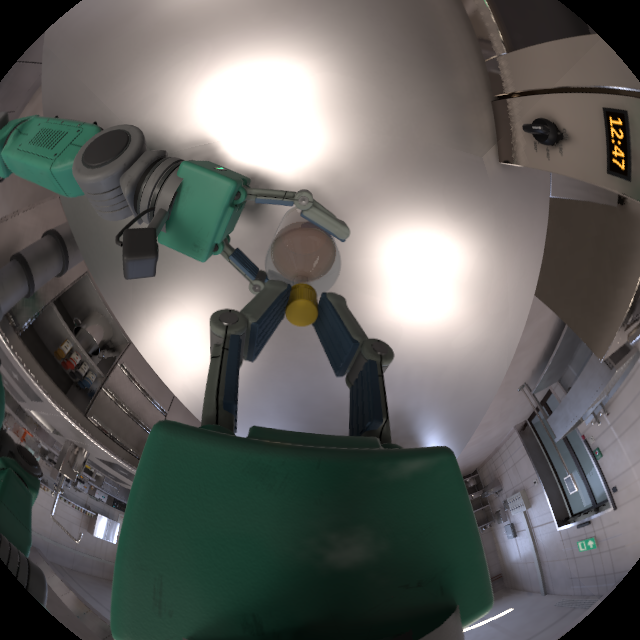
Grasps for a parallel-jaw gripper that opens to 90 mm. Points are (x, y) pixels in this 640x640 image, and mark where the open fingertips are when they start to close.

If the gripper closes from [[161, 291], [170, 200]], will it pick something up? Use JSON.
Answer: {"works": true}

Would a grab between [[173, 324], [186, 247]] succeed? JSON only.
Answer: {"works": false, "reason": "slips"}

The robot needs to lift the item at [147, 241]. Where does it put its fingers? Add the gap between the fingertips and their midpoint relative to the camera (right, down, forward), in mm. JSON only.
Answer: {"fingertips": [[145, 209], [162, 279]], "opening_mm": 50, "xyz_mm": [-107, -48, 124]}

